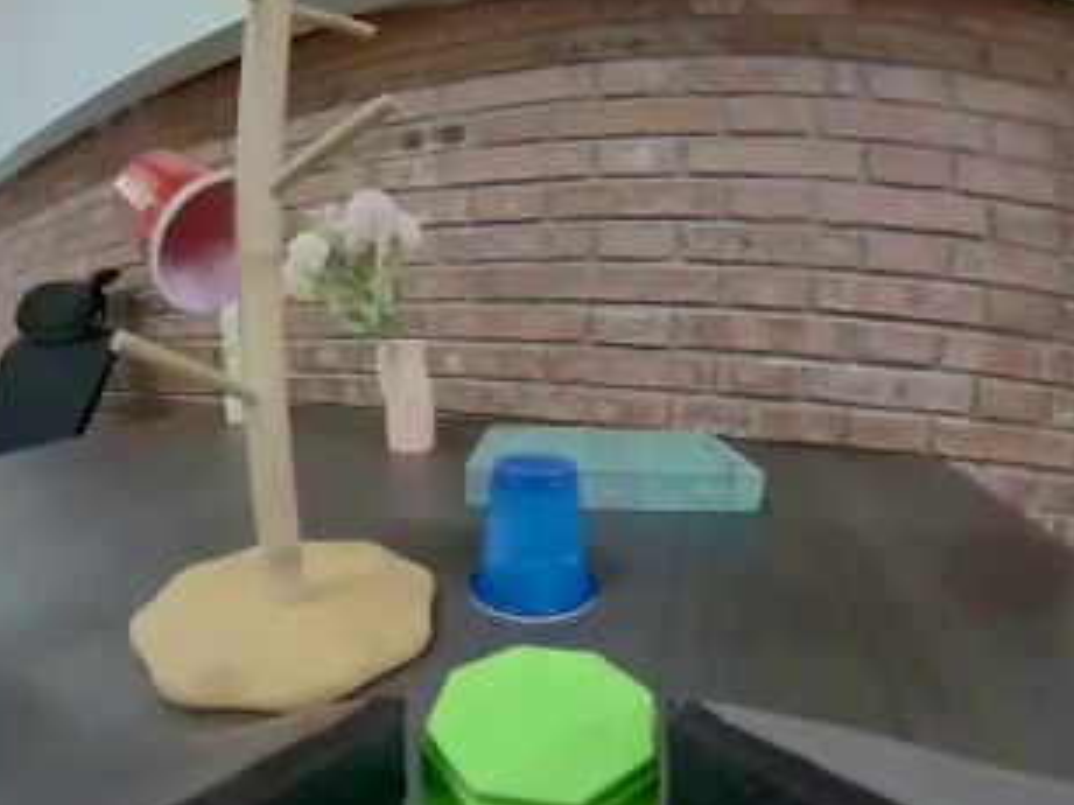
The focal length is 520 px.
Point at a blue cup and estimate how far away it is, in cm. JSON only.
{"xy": [533, 572], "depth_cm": 27.0}
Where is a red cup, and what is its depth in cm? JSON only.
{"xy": [176, 204], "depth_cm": 19.5}
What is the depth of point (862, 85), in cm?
54.5
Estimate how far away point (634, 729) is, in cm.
8.5
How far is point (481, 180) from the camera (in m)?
0.743
